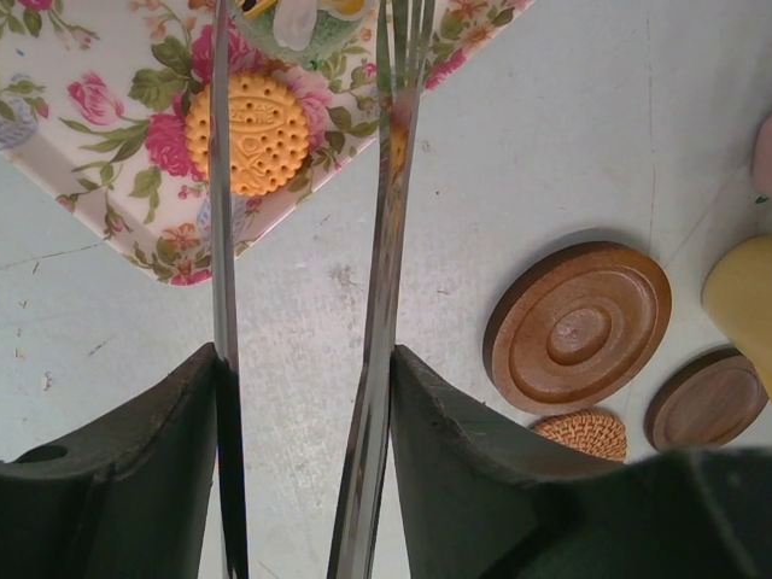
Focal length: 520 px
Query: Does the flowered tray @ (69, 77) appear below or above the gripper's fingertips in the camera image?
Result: Above
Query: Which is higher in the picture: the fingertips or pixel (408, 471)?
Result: The fingertips
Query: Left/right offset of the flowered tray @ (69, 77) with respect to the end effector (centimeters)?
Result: Left by 8.9cm
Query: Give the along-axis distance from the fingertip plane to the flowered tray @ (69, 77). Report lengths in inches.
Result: 4.0in
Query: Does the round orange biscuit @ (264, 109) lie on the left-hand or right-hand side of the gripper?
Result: Left
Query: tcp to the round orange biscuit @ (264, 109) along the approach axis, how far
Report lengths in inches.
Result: 3.9in
